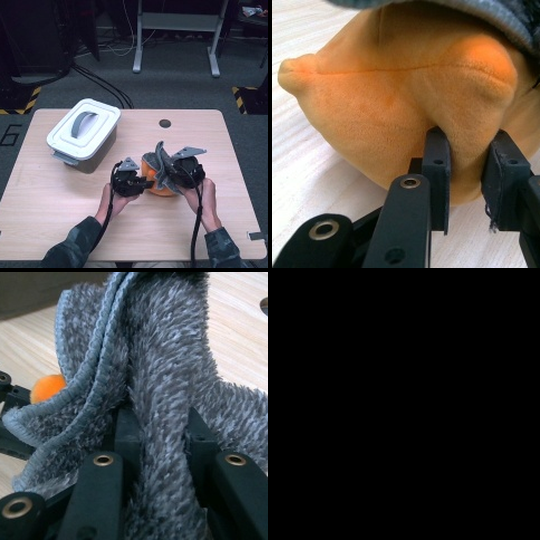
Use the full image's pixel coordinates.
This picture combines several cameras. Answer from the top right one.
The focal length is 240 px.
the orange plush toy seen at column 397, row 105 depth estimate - 97 mm.
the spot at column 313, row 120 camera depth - 108 mm.
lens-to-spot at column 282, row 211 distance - 148 mm.
